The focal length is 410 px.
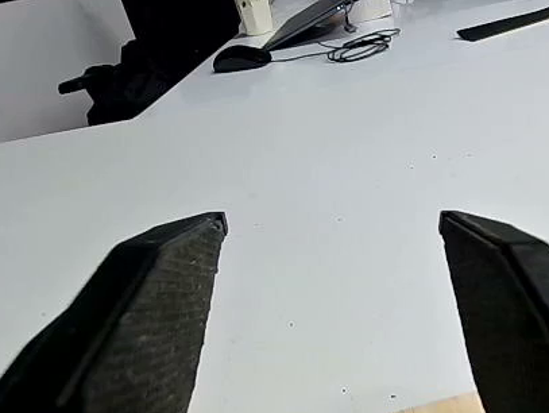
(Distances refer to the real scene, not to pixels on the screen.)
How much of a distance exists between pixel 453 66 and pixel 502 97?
0.12 metres

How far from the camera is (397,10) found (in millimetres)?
855

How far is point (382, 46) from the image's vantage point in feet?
2.04

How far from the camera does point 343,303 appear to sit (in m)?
0.20

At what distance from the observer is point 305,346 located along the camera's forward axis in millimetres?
188

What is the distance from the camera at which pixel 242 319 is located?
212 mm

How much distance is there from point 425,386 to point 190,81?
656 mm

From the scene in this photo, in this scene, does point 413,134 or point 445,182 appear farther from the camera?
point 413,134

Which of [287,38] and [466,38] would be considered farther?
[287,38]

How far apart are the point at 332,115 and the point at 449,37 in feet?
0.96

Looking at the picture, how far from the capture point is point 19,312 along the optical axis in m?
0.27

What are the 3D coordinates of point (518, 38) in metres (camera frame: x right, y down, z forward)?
(0.315, -0.218, 0.493)

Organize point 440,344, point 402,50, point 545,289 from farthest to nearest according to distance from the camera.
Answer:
point 402,50 → point 440,344 → point 545,289

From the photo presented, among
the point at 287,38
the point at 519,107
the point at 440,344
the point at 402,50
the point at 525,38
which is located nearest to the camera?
the point at 440,344

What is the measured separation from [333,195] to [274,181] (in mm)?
59

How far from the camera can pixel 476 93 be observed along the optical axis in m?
0.38

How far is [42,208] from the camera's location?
39.2cm

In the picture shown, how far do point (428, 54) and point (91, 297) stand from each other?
0.56 meters

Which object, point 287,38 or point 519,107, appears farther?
point 287,38

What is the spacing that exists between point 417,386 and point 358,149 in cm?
22.3

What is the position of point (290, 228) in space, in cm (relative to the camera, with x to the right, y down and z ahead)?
(1.1, 1.5, 26.9)

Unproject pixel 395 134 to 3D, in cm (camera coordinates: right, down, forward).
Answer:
(10.8, -6.4, 35.0)

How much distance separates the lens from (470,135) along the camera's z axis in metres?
0.32
